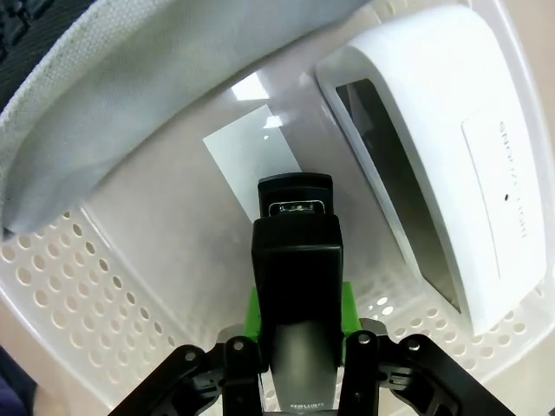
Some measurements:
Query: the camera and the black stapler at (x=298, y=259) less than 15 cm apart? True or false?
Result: True.
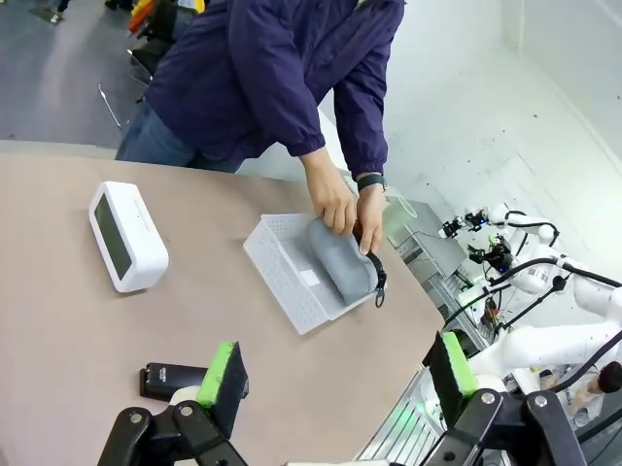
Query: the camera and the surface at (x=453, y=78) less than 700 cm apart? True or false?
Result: True.
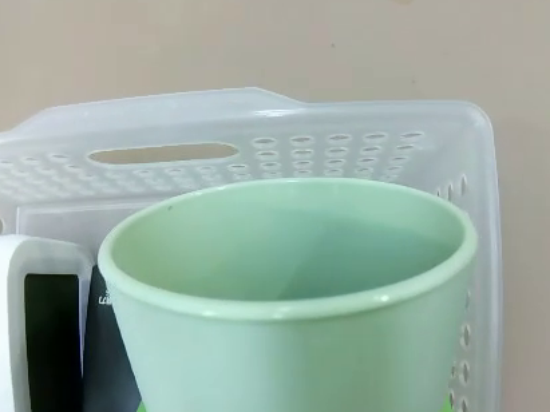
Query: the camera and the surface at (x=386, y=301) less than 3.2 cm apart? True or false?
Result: False.
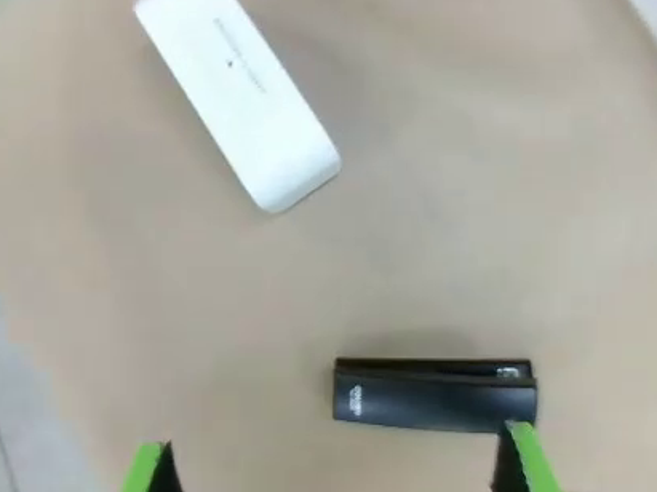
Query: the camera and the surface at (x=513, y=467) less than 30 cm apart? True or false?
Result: True.
